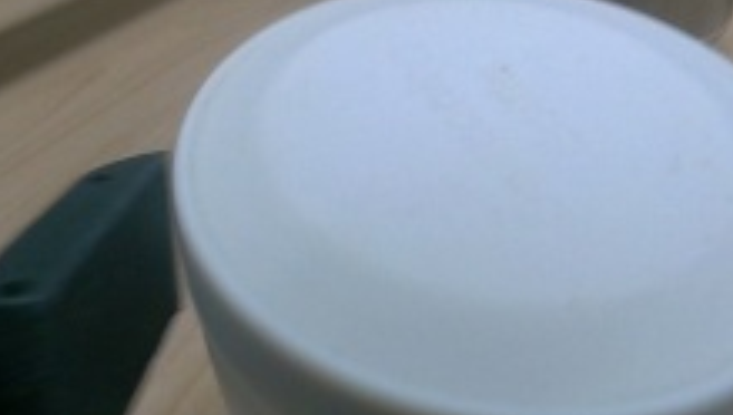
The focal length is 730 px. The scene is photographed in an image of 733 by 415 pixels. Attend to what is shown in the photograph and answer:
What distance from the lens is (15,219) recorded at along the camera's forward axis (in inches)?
9.32

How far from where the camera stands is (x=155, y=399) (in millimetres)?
192

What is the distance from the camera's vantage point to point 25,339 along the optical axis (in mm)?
65

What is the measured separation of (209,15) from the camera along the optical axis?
1.074 feet

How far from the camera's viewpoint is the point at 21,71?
0.293 metres

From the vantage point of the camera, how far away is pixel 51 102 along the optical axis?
0.280 meters

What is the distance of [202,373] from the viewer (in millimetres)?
198

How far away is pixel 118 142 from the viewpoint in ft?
0.867
